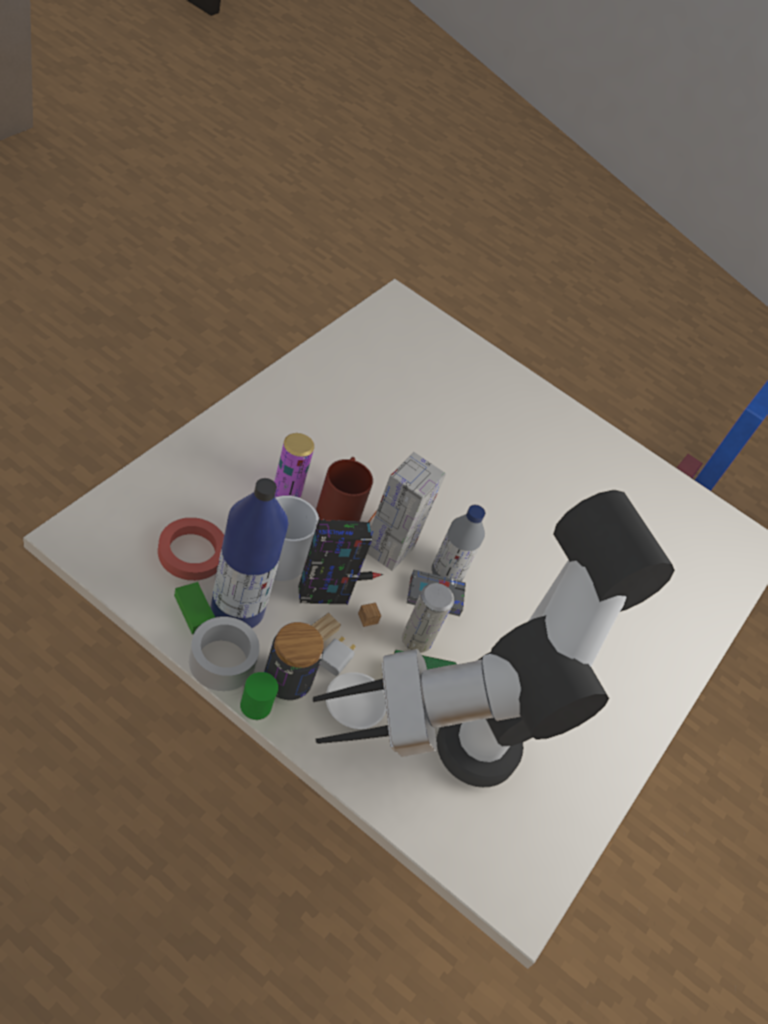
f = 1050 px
Estimate how far the bowl at pixel x=358, y=705 lies from the mug at pixel x=348, y=482 in the physical scene. -> 42 centimeters.
Estimate how far pixel x=215, y=626 lies from the can at pixel x=293, y=465 in the physical scene. -> 32 centimeters.
Estimate how far pixel x=173, y=678 lies from pixel x=297, y=512 in the physical scene. -> 88 centimeters.
Estimate how far pixel x=433, y=823 lies from pixel x=226, y=637 in the physical scene. -> 42 centimeters.
Estimate how far pixel x=654, y=480 lies from pixel x=342, y=565 in the physical scene. -> 78 centimeters.
What's the distance to pixel x=215, y=626 from the camera position? -> 161 centimeters.
How much distance separates the camera from the mug at pixel x=348, y=482? -> 185 centimeters.
